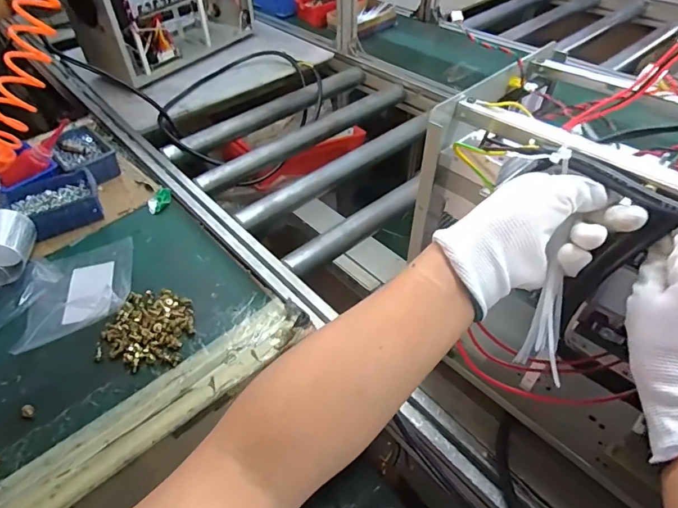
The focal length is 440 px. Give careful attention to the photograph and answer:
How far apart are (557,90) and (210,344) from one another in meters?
0.49

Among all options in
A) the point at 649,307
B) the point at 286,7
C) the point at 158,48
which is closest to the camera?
the point at 649,307

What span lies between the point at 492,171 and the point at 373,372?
20.7 centimetres

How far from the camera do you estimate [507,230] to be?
292 millimetres

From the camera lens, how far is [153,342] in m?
0.54

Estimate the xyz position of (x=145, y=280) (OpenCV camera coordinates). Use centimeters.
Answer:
(-28.8, 4.0, 62.7)

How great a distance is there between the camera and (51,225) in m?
0.68

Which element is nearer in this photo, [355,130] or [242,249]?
[242,249]

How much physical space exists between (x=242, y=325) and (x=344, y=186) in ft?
3.64

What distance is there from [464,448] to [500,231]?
0.29 metres

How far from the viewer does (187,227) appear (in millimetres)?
707

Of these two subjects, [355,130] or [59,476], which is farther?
[355,130]

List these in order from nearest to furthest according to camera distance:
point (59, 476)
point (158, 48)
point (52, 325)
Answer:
point (59, 476) < point (52, 325) < point (158, 48)

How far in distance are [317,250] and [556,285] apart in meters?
0.44

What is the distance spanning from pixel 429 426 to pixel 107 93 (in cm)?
113.5

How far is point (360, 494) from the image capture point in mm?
1122

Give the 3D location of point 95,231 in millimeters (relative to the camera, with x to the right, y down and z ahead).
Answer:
(-407, -38, 705)

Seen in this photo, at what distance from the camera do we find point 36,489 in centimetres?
43.0

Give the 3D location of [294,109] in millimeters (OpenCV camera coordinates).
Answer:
(-116, -367, 1112)

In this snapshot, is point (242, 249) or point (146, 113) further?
point (146, 113)

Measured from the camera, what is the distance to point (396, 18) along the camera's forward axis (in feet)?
4.49

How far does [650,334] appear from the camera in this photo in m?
0.27

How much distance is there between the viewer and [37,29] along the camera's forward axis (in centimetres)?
67.6
